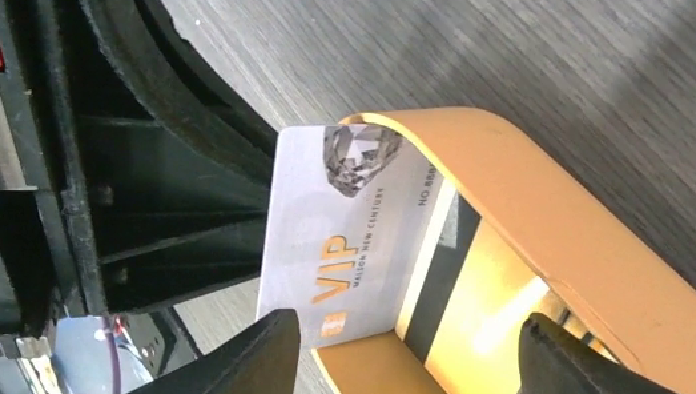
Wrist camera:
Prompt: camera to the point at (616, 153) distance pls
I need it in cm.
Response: 14.4cm

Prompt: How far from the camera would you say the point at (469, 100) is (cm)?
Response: 17.6cm

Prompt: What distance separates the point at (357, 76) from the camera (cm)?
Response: 21.2cm

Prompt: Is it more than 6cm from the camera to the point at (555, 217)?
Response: yep

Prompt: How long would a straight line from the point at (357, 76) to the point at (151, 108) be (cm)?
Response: 9.9cm

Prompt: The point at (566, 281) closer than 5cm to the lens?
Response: nope

